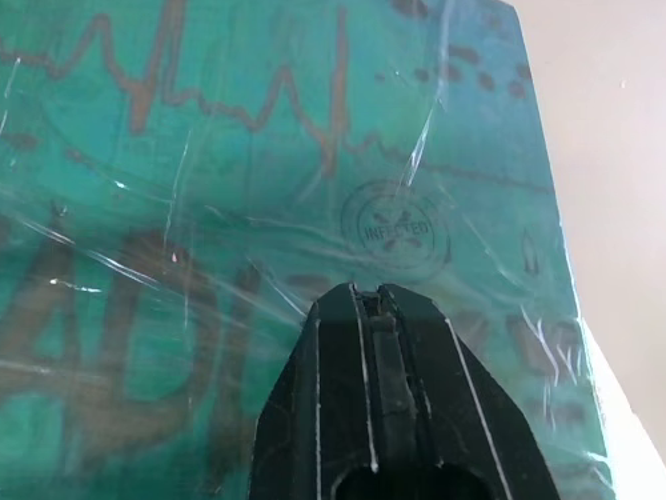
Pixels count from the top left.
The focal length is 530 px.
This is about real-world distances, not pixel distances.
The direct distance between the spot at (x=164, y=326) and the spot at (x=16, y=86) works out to 5.9 cm.
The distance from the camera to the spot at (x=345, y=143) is 12.8 cm.
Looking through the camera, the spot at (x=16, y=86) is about 10.3 cm away.
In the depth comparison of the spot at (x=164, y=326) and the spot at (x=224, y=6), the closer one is the spot at (x=164, y=326).
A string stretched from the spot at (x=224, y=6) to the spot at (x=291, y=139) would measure 4.1 cm.
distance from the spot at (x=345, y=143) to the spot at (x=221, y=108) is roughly 3.1 cm
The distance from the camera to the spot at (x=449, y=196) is 13.3 cm.
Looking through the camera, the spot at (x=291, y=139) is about 12.2 cm away.
